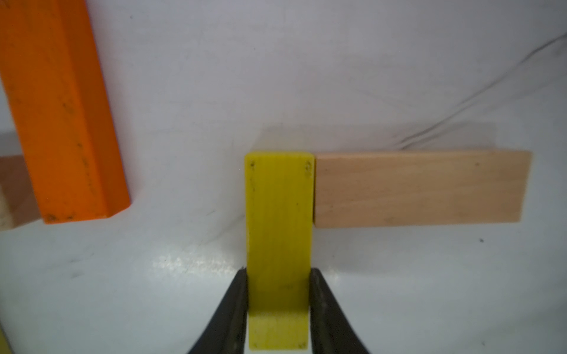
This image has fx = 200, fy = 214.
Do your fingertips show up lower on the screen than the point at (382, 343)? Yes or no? No.
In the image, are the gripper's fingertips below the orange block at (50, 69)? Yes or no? Yes.
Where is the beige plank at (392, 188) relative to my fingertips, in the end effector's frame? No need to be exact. Using the gripper's own axes, the move from the fingertips to the beige plank at (392, 188) is 5cm right, 4cm up and 1cm forward.
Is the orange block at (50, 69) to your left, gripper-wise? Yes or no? yes
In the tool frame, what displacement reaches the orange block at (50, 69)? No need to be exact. Move the gripper 8cm left, 9cm up and 2cm forward.
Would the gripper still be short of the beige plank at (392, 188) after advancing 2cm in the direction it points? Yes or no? no
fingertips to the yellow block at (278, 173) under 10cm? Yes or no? yes
